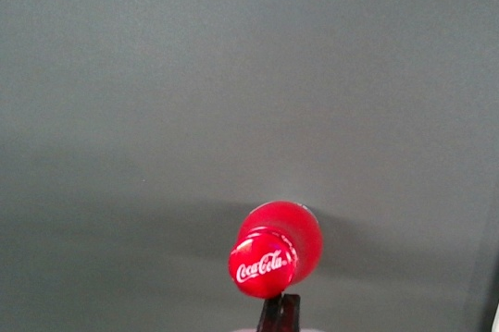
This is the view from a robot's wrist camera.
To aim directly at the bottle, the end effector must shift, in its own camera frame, up.
